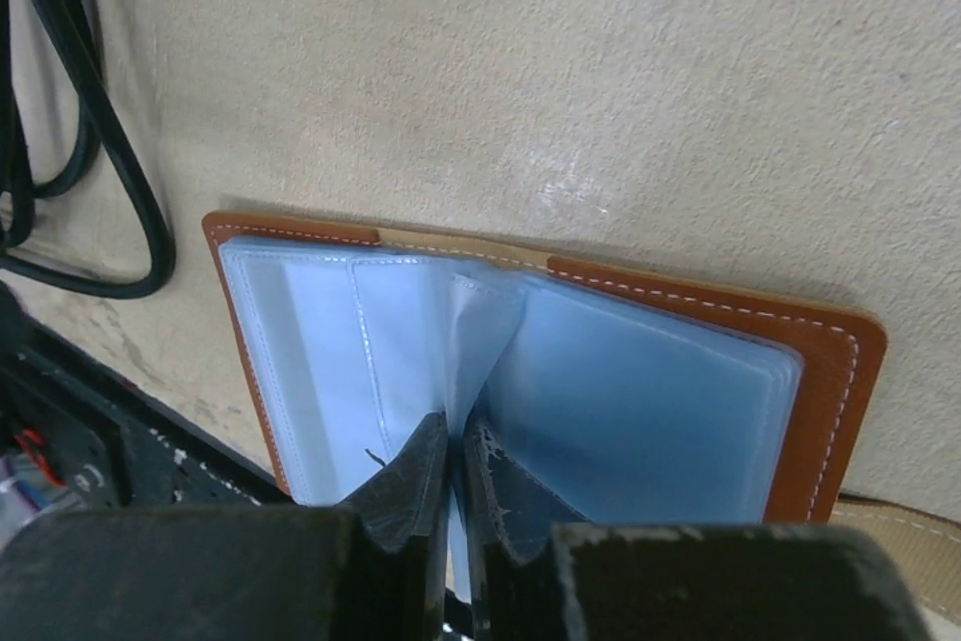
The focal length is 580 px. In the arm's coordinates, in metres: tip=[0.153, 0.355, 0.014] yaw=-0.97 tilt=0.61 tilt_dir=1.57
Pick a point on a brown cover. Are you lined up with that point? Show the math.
Brown cover: at (834, 334)
Going straight down, the gripper lands at: (472, 416)
Error right in the picture ≈ 0.072 m
Error up in the picture ≈ 0.047 m
Picture right, in the arm's axes = (cos(yaw), sin(yaw)) = (cos(-0.97), sin(-0.97)) = (0.565, -0.825)
Picture up, in the arm's axes = (-sin(yaw), cos(yaw)) = (0.825, 0.565)
Move = error right × picture right + error up × picture up = 0.072 × (0.565, -0.825) + 0.047 × (0.825, 0.565) = (0.079, -0.033) m
Target = tip + move = (0.153, 0.355) + (0.079, -0.033) = (0.232, 0.322) m
Distance to move = √(0.079² + (-0.033)²) = 0.086 m
Lined up (within 0.02 m)? 0.086 ≥ 0.02, so no
